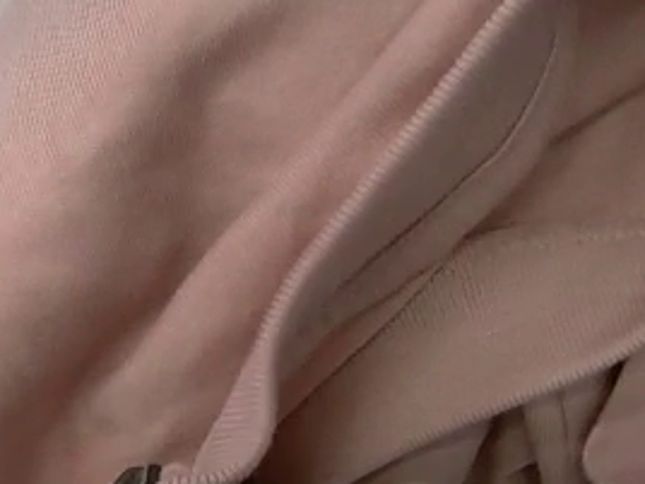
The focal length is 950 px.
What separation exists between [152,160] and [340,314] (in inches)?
1.47

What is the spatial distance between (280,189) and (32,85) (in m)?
0.042

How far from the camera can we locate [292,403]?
0.151m

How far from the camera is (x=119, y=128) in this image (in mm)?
143

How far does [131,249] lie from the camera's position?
14.7 centimetres

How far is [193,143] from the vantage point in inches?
5.86

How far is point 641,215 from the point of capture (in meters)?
0.154

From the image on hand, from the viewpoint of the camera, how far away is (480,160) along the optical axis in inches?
5.72

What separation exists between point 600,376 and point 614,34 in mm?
52

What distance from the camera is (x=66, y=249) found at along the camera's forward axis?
143 mm

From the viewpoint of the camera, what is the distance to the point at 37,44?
151 millimetres

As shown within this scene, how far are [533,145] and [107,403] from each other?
0.078 metres

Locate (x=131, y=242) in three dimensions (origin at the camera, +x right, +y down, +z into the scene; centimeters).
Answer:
(-3.0, 0.0, 14.7)

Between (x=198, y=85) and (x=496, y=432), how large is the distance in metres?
0.077

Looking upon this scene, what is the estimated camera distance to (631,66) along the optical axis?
0.514ft

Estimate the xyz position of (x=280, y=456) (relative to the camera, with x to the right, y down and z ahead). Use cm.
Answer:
(-0.7, 3.5, 15.1)

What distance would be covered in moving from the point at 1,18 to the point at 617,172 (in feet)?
0.345

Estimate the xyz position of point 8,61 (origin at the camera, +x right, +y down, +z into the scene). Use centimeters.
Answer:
(-5.1, -2.9, 15.3)
